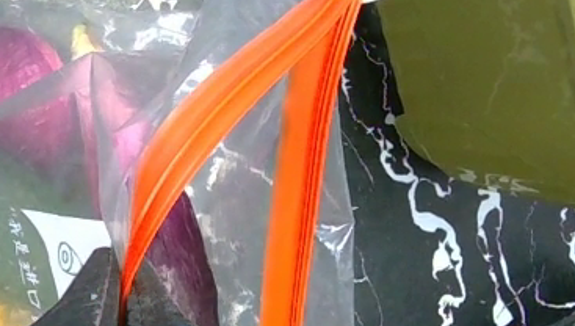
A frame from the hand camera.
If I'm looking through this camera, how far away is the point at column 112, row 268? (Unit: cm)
12.1 centimeters
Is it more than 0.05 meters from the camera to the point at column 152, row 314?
Yes
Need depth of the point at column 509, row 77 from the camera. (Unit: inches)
12.6 inches
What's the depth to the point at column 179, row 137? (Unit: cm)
12.9 centimeters
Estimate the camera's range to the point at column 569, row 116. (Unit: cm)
29.5 centimeters
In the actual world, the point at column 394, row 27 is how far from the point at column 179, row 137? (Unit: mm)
272 millimeters
